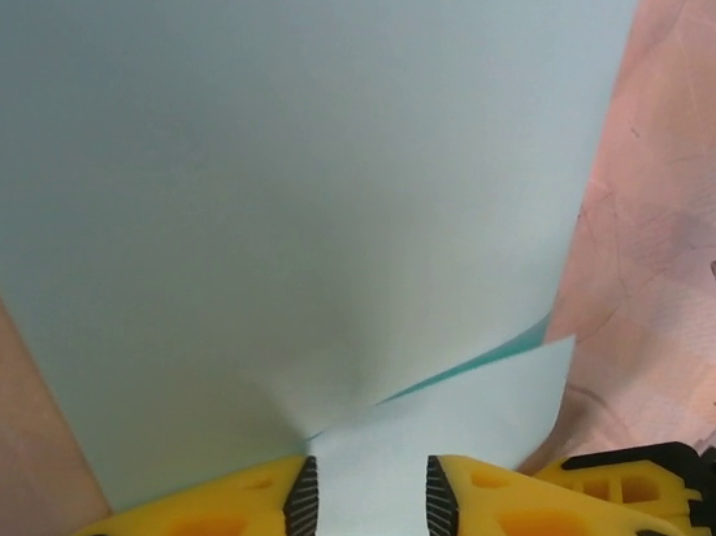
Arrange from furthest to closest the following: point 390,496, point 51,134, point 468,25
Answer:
point 390,496, point 468,25, point 51,134

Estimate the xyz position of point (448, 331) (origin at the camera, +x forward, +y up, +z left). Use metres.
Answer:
(0.103, -0.013, -0.018)

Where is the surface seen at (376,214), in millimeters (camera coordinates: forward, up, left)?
(77, 8, -3)

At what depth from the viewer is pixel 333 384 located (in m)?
0.088

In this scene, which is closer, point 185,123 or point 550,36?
point 185,123

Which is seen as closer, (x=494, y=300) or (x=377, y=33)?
(x=377, y=33)

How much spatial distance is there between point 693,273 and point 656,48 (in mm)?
113

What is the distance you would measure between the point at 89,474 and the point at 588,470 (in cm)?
14.6

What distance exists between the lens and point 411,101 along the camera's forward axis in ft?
0.237

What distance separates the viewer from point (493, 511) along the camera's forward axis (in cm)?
6.6

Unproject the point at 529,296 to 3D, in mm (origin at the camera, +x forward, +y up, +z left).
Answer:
(117, -7, -40)

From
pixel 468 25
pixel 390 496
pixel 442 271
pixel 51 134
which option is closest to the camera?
pixel 51 134

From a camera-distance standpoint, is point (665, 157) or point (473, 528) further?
point (665, 157)

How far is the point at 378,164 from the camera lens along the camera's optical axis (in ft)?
0.241

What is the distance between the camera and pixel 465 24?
7.2cm

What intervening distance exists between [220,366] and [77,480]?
23mm

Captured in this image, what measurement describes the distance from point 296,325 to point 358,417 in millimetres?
29

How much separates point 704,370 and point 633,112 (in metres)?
0.234

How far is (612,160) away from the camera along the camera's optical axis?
0.115 metres

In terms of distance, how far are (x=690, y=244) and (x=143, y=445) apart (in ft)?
0.589

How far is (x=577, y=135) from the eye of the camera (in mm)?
101

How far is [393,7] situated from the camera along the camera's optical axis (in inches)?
2.53

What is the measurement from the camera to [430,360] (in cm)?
10.3
